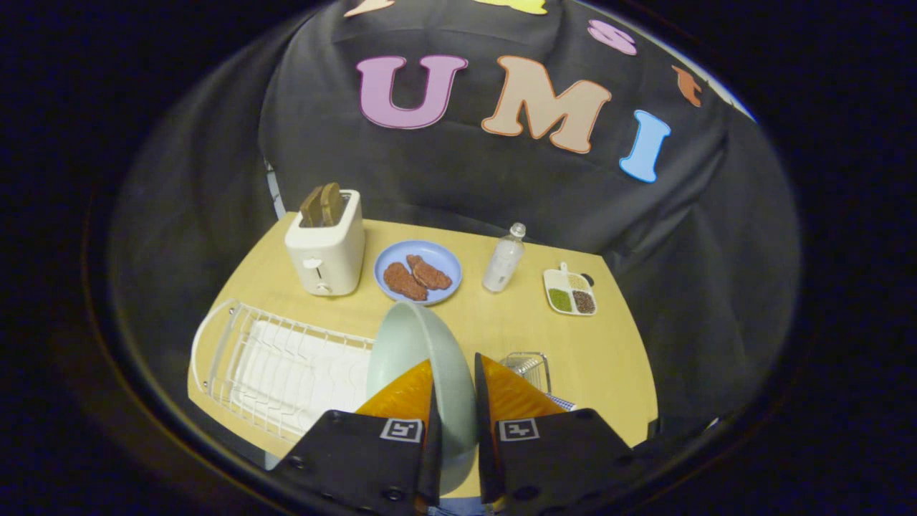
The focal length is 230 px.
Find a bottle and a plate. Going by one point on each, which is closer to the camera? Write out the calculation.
Bottle: pixel (507, 253), depth ≈ 48.8 cm
Plate: pixel (434, 253), depth ≈ 62.5 cm
Compare the depths: 48.8 < 62.5
Closer: bottle
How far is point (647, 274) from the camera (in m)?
0.902
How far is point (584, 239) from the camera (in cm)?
83.2
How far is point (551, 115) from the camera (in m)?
0.525
